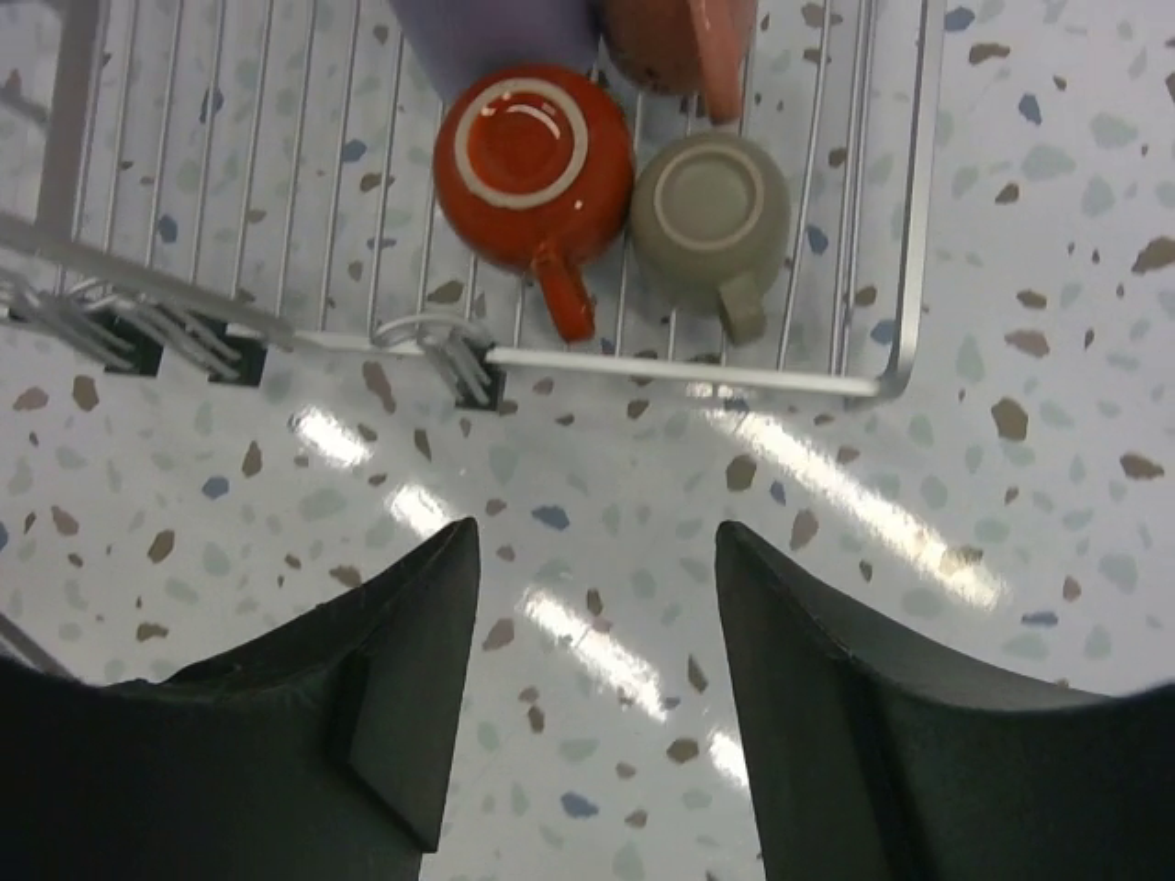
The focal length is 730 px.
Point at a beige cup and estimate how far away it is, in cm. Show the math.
Location: (711, 211)
Edges: (686, 309), (734, 137)
Size in pixels = √((734 − 686)² + (309 − 137)²) = 179 px
Physical size ≈ 6.7 cm
Depth = focal length × physical size ÷ size in pixels = 730 × 6.7 ÷ 179 = 27.3 cm
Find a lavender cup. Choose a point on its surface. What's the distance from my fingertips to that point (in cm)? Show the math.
Where the fingertips would meet: pixel (595, 538), depth ≈ 14.9 cm
Lavender cup: pixel (463, 41), depth ≈ 27.6 cm
Forward = object depth − fingertip depth = 27.6 − 14.9 = 12.7 cm
Right of the fingertips ≈ -5.2 cm
Down from the fingertips ≈ -17.6 cm
Distance = √(forward² + right² + down²) = √(12.7² + (-5.2)² + (-17.6)²) = 22.3 cm
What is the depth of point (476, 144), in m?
0.27
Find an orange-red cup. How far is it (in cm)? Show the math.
Location: (533, 156)
Edges: (433, 169), (622, 220)
Size in pixels = √((622 − 433)² + (220 − 169)²) = 196 px
Physical size ≈ 7.6 cm
Depth = focal length × physical size ÷ size in pixels = 730 × 7.6 ÷ 196 = 28.3 cm
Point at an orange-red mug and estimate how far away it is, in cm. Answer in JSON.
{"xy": [680, 46], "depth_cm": 28.2}
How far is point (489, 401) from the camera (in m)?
0.32
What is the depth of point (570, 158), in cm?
26.6
